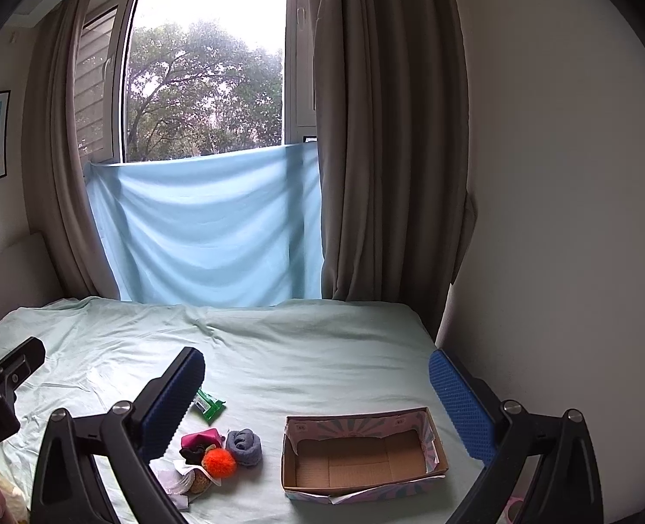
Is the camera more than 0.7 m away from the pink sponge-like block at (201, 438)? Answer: no
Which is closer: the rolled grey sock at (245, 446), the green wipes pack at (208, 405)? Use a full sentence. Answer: Of the rolled grey sock at (245, 446) and the green wipes pack at (208, 405), the shallower in depth is the rolled grey sock.
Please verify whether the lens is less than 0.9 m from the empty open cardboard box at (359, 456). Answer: yes
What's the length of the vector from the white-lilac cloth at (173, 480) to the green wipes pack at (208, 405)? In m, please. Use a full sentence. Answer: A string stretched from the white-lilac cloth at (173, 480) to the green wipes pack at (208, 405) would measure 0.233 m.
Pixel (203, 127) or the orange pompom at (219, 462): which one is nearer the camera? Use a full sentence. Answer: For pixel (203, 127) versus the orange pompom at (219, 462), closer to the camera is the orange pompom at (219, 462).
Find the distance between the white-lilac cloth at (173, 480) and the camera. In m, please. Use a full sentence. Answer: The camera is separated from the white-lilac cloth at (173, 480) by 0.368 m.
